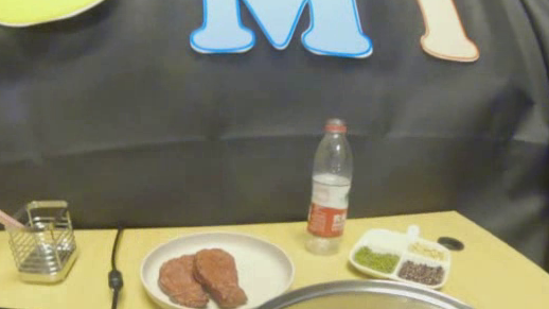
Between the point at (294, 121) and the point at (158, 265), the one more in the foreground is the point at (158, 265).
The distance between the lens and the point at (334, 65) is 0.646 m.
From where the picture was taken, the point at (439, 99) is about 0.707 m away.
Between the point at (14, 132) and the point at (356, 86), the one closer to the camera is the point at (14, 132).
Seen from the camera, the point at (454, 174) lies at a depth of 0.743 m.
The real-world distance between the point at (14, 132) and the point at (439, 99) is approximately 0.883 m.
